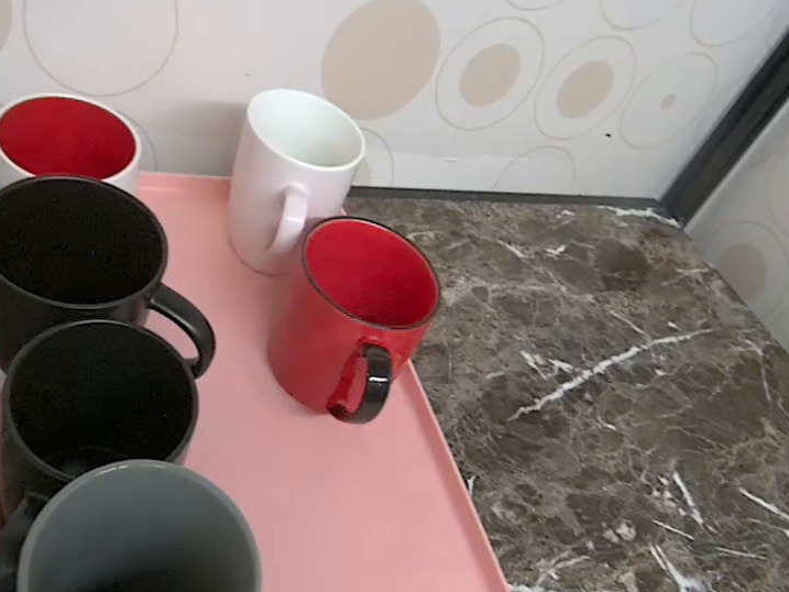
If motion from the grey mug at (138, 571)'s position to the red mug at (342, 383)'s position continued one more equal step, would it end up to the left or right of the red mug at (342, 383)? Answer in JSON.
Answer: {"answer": "right"}
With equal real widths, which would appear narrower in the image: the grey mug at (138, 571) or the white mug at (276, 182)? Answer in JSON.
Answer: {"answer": "the white mug"}
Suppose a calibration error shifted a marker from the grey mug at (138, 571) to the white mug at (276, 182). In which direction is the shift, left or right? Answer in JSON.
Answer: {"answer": "right"}
